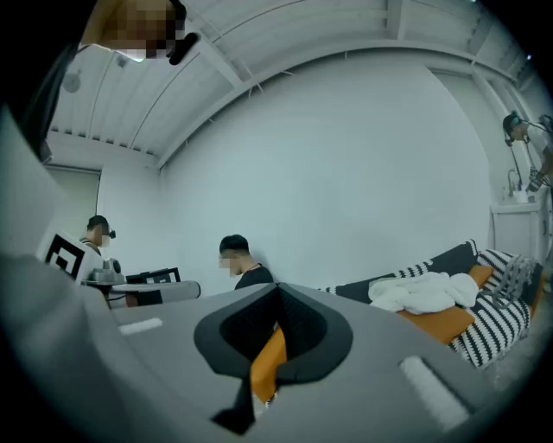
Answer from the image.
**100cm — is the surface at (176, 253) closer than that to the camera? True or false?**
false

**Of the two, the surface at (229, 157) and the white wall at pixel (346, 174), which one is farther back?**
the surface at (229, 157)

**Report the depth value at the surface at (295, 191).**
100.4cm

**Work out how far the surface at (308, 130) is from the camera's viewpoint.**
98.4cm

**distance from camera to the surface at (168, 272)?**
109.9cm

**Find the real distance, not the image one, between the white wall at pixel (346, 174) and the surface at (168, 272).**
190.1cm

